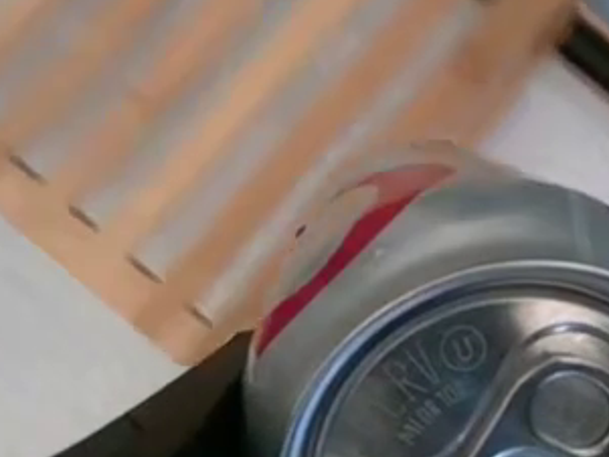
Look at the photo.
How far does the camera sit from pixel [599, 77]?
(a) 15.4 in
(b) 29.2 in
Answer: (a) 15.4 in
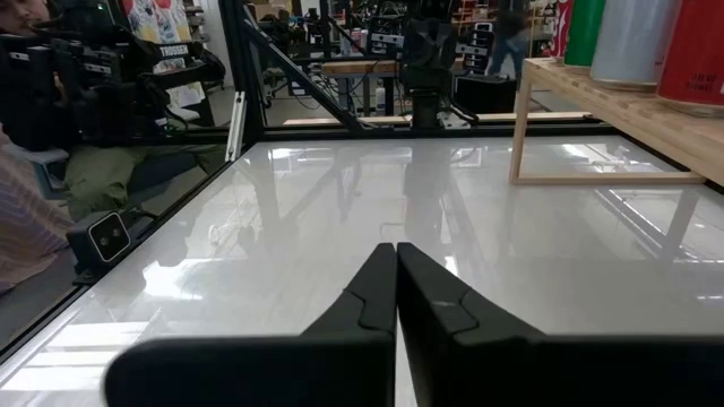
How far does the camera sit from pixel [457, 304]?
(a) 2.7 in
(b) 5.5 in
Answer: (a) 2.7 in
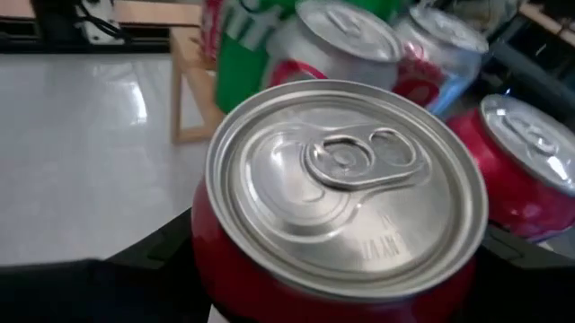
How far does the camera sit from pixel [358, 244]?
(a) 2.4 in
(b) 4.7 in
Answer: (a) 2.4 in
